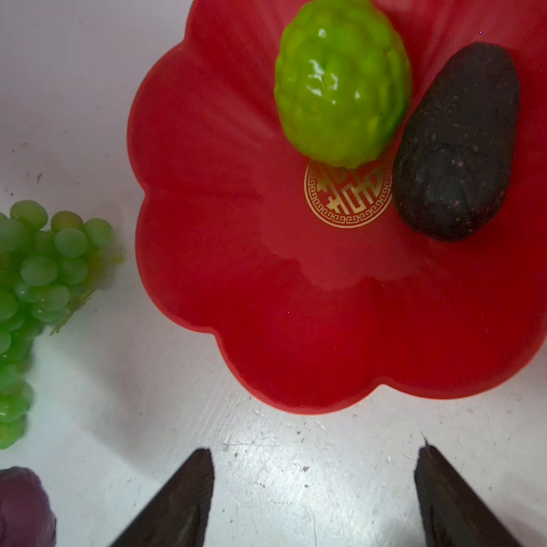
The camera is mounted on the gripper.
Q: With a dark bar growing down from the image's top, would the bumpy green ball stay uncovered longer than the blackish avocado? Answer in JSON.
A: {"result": "no"}
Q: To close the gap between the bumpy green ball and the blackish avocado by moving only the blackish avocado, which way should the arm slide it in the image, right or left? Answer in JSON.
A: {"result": "left"}
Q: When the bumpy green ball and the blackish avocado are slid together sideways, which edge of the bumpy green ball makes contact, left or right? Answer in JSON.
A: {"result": "right"}
